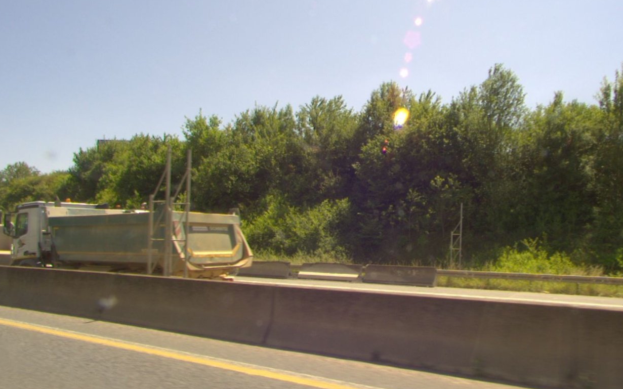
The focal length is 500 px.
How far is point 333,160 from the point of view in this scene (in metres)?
41.2

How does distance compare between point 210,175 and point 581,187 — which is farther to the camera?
point 210,175

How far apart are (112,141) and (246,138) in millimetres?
23915

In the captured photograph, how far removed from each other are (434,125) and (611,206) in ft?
41.0

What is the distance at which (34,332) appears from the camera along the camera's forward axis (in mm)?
7915

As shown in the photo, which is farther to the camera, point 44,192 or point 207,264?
point 44,192

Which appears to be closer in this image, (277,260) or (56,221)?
(56,221)

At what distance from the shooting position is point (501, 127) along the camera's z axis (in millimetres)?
29745

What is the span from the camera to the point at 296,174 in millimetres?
46288

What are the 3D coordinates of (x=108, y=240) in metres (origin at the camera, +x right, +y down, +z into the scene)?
(-5.59, 1.24, 14.29)

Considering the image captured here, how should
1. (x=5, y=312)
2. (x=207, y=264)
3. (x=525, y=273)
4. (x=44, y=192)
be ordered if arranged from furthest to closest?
(x=44, y=192), (x=525, y=273), (x=207, y=264), (x=5, y=312)

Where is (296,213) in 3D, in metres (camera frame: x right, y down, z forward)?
(-1.06, 1.42, 38.15)

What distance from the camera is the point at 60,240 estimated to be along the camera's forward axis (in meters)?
15.8

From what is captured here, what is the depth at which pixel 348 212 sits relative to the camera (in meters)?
35.5

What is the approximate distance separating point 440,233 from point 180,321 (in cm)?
2619

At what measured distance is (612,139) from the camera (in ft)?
86.6

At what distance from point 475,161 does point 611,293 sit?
15.1 metres

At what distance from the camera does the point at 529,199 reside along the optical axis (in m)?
29.2

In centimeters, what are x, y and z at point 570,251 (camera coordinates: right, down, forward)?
(1416, 296, 2583)

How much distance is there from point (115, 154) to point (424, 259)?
46.9m

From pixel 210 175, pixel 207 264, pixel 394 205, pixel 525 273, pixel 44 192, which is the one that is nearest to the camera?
pixel 207 264

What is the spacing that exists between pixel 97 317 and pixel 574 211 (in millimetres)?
26534

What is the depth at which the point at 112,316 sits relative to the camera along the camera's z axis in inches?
358
